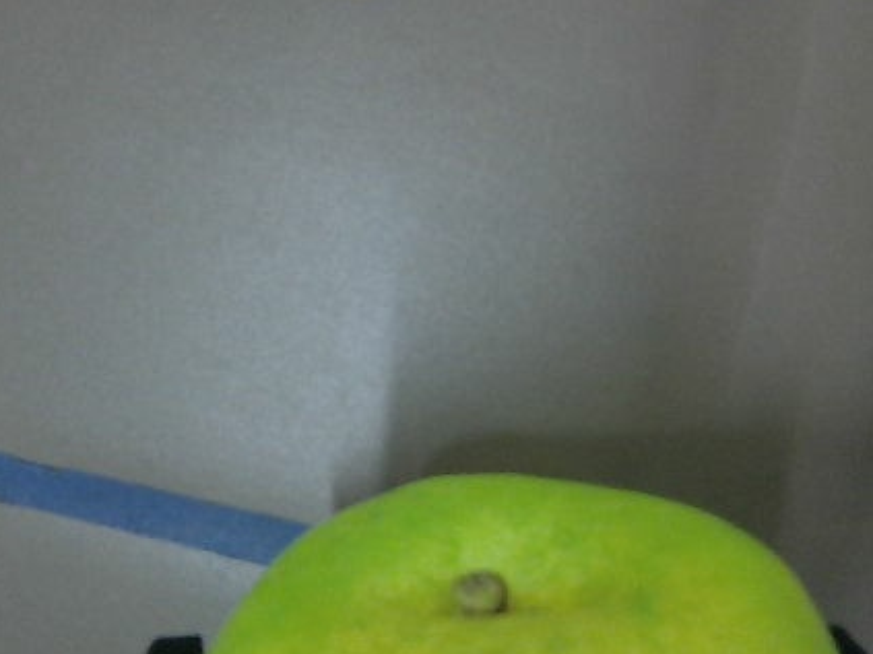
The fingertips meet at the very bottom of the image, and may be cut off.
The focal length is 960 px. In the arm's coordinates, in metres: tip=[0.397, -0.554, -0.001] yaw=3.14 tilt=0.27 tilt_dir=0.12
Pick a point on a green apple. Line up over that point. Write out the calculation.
Green apple: at (479, 636)
Where the gripper would land: (493, 647)
Offset right in the picture ~ 0.008 m
Offset up in the picture ~ 0.026 m
Picture right, in the arm's axes = (cos(yaw), sin(yaw)) = (cos(3.14), sin(3.14)) = (-1.000, 0.002)
Picture up, in the arm's axes = (-sin(yaw), cos(yaw)) = (-0.002, -1.000)
Move = offset right * picture right + offset up * picture up = 0.008 * (-1.000, 0.002) + 0.026 * (-0.002, -1.000) = (-0.008, -0.026) m
Goal = tip + move = (0.397, -0.554) + (-0.008, -0.026) = (0.389, -0.580) m
Length of the move = sqrt((-0.008)**2 + (-0.026)**2) = 0.027 m
Lined up already (within 0.02 m)? 0.027 >= 0.02, so no
